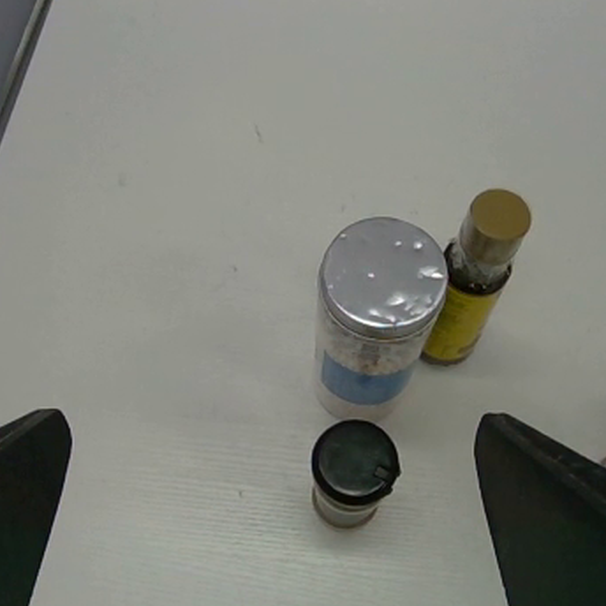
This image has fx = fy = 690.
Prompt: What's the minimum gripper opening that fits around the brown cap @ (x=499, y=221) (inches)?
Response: Best guess: 1.0 inches.

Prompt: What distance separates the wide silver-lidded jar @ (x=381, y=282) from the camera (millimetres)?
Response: Roughly 300 millimetres.

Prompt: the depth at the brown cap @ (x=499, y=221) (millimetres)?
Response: 311 millimetres.

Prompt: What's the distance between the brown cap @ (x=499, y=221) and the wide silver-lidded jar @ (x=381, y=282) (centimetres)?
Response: Best guess: 6.3 centimetres.

